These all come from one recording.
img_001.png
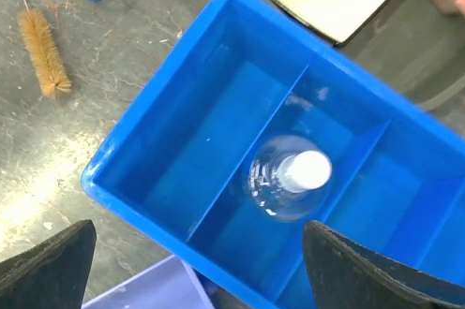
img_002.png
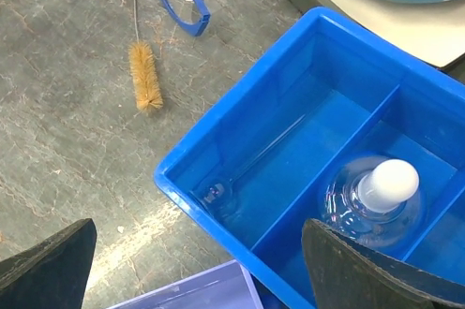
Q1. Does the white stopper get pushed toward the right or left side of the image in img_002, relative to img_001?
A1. right

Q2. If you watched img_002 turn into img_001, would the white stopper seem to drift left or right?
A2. left

